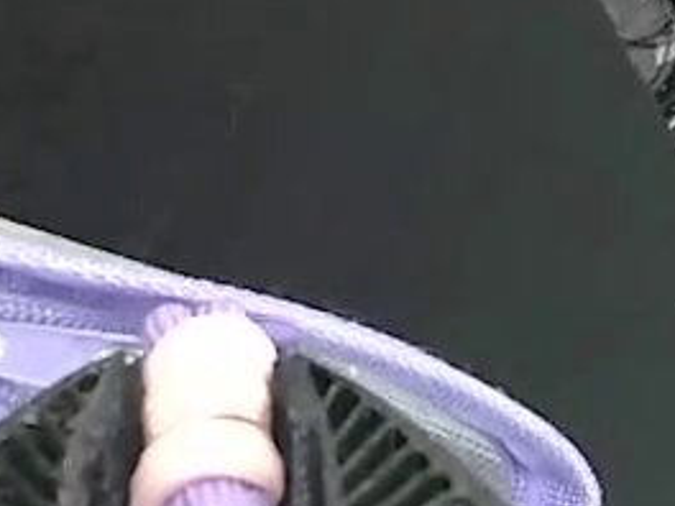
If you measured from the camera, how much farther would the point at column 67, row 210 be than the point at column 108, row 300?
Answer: 0.197 meters.
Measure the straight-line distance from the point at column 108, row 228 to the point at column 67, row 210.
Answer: 0.014 meters.
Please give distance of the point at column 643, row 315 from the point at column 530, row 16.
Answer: 0.134 meters.
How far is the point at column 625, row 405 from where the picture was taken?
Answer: 0.477 meters.
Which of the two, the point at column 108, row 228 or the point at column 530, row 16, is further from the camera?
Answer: The point at column 530, row 16.
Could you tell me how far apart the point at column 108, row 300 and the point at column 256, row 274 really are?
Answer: 0.231 meters.
